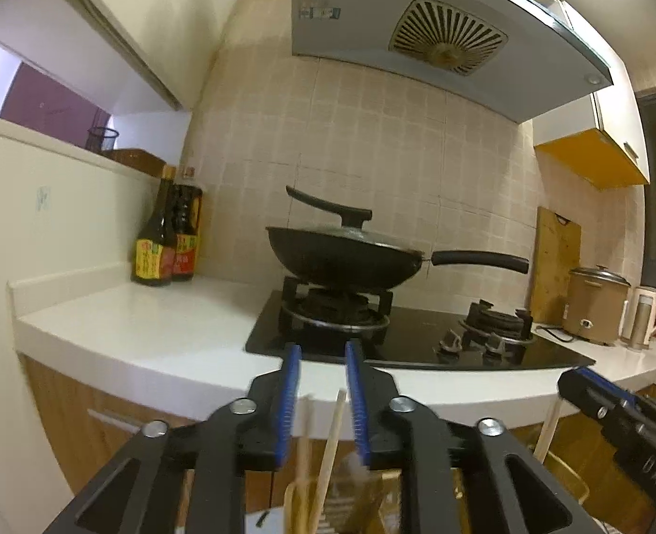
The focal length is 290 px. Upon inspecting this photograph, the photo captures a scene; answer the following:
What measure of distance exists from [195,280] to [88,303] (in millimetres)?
365

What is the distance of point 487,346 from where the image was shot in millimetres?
450

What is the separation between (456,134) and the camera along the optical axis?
0.87 m

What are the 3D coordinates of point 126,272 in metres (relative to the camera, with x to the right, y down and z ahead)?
(-0.461, 0.007, 0.552)

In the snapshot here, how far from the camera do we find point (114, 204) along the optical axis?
1.579ft

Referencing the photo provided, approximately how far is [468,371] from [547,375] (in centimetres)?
17.3

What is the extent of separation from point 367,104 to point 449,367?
81.1 cm

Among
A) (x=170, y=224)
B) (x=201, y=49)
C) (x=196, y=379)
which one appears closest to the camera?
(x=196, y=379)

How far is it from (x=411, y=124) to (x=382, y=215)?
333 mm

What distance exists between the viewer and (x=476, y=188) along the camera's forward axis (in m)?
0.89

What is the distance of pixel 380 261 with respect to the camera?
469mm

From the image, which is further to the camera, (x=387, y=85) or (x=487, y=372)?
(x=387, y=85)

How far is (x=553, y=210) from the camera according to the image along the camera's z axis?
3.075 ft

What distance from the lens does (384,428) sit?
7.2 centimetres

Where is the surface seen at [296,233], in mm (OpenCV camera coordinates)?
(-50, -54, 465)

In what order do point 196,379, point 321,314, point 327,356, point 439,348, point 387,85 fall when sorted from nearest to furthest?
point 196,379
point 327,356
point 439,348
point 321,314
point 387,85

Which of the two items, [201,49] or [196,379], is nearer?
[196,379]

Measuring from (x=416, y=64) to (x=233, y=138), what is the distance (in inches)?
25.86

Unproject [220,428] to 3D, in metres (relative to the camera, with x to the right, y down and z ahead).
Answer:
(-0.029, 0.043, 0.066)

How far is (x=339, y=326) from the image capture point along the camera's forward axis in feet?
1.64

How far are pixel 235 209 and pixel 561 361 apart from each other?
0.93 meters

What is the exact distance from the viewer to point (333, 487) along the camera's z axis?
0.383 feet
